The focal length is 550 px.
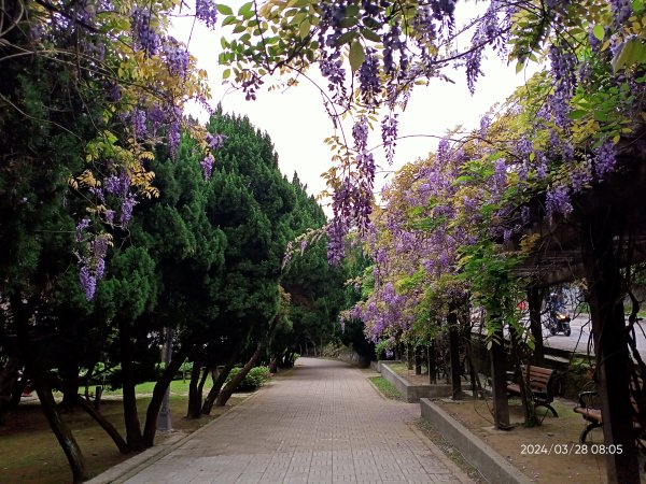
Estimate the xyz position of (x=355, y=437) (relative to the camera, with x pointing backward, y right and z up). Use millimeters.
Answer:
(-10688, 633, -3767)

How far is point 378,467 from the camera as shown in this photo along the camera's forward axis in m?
7.90

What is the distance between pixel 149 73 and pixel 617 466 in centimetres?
536

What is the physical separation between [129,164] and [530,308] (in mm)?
5962

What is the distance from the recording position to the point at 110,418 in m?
15.4

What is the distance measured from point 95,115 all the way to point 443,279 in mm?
5724

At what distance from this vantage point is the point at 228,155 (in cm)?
1472

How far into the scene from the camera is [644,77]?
3377mm

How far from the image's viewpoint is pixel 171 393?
2259 centimetres

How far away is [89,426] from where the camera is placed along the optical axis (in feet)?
46.2

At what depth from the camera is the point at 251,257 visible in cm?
1272

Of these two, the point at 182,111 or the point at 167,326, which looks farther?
the point at 167,326

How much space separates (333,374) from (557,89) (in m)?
28.3

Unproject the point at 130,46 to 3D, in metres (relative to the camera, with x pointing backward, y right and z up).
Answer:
(-5.01, -1.74, 1.77)

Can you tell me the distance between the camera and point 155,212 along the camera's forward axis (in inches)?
341

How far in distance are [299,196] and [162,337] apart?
47.5 feet

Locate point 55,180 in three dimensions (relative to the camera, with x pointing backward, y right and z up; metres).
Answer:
(-4.91, -2.37, 0.55)

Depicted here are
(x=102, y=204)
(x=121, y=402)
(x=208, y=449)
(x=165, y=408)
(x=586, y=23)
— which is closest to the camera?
(x=586, y=23)

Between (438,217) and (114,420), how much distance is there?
1181 centimetres

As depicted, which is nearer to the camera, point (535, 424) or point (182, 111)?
point (182, 111)

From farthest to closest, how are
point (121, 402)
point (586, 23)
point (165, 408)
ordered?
point (121, 402), point (165, 408), point (586, 23)

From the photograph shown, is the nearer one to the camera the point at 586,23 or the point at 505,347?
the point at 586,23

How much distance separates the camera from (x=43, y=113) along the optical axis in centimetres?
474
